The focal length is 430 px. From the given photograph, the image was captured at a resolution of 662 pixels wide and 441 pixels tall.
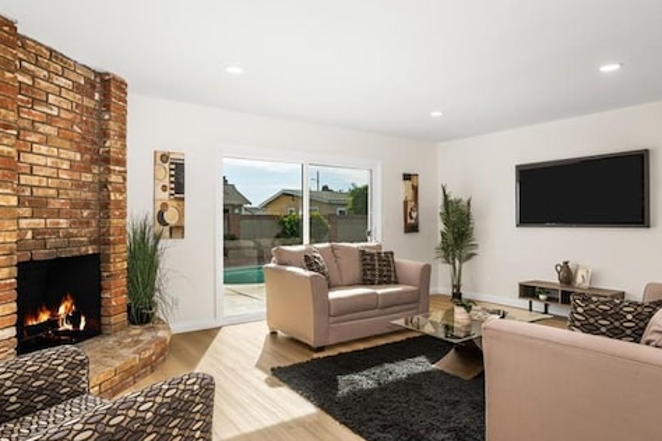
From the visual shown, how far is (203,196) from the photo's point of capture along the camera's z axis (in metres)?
4.47

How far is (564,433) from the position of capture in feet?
5.49

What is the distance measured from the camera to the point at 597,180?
4802 millimetres

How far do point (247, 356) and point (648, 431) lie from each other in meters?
2.76

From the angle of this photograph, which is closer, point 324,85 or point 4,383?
point 4,383

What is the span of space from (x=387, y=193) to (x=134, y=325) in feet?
12.2

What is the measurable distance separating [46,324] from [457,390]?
2883mm

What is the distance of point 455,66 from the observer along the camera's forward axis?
3.34 metres

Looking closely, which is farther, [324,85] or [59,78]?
[324,85]

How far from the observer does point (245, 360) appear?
346 cm

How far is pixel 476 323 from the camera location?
3.31 meters

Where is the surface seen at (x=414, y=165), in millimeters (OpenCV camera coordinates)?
(1212, -810, 6377)

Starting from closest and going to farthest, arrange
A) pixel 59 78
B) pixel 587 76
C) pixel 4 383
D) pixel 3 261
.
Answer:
pixel 4 383, pixel 3 261, pixel 59 78, pixel 587 76

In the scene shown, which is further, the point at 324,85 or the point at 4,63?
the point at 324,85

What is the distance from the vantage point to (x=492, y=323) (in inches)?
75.4

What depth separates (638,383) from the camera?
148 cm

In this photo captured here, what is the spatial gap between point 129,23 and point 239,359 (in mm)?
2539

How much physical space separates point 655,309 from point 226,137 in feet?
13.0

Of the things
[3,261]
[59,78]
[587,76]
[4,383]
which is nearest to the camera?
[4,383]

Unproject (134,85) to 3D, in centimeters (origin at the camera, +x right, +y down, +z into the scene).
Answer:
(-174, -119, 377)

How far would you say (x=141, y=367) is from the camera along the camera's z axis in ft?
9.90

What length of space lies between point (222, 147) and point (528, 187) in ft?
12.3

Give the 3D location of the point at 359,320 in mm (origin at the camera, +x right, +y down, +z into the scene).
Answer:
(254, 902, 3907)
